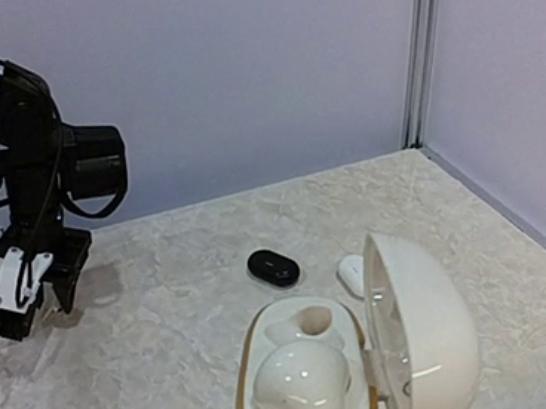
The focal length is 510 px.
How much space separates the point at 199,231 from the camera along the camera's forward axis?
696 millimetres

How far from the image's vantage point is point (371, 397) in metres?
0.081

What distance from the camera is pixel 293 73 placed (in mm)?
765

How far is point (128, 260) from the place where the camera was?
65.1cm

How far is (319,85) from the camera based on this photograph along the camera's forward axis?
2.611 feet

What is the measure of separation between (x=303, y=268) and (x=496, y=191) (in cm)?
35.1

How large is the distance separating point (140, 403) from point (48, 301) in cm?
20.3

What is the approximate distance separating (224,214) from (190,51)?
0.781ft

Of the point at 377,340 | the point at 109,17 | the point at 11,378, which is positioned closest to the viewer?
the point at 377,340

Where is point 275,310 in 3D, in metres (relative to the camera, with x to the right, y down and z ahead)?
(0.000, 0.020, 0.094)

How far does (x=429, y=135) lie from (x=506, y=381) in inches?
20.56

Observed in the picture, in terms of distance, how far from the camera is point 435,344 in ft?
0.248

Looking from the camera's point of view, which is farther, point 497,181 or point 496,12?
point 497,181

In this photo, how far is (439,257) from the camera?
63.2 centimetres

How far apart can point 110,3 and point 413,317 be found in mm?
642

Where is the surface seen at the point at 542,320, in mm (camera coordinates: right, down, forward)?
(312, 140, 524)

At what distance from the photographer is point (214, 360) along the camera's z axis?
0.512 m

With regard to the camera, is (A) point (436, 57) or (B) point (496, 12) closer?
(B) point (496, 12)

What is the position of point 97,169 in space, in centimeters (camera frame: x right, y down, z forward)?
(-17.4, -3.3, 48.0)

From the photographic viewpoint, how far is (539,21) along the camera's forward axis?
0.578m

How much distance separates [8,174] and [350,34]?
0.556 m

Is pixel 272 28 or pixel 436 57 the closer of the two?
pixel 272 28

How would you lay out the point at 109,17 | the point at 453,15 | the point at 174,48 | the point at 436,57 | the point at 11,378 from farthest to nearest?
the point at 436,57, the point at 453,15, the point at 174,48, the point at 109,17, the point at 11,378
